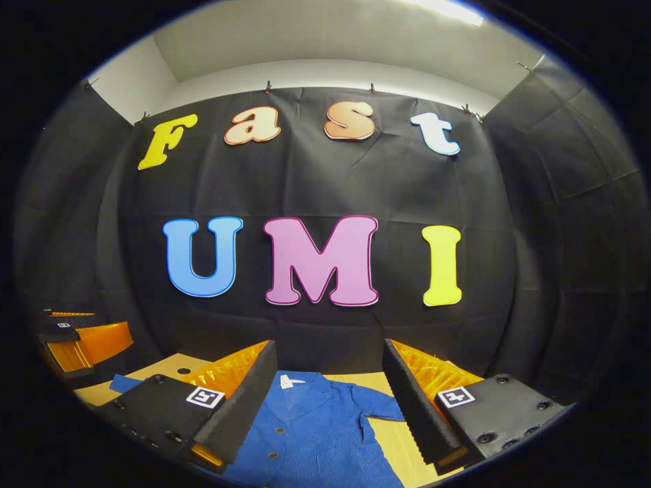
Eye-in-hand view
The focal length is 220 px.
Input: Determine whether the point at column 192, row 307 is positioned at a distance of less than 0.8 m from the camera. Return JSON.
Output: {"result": true}
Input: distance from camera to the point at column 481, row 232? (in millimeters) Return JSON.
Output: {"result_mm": 693}
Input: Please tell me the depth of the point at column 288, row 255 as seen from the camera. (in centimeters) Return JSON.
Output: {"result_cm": 63.7}
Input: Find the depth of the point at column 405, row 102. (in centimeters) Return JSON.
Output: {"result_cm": 81.7}
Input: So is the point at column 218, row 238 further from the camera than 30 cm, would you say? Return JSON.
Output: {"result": true}
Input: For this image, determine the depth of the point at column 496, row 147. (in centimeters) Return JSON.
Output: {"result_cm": 77.8}
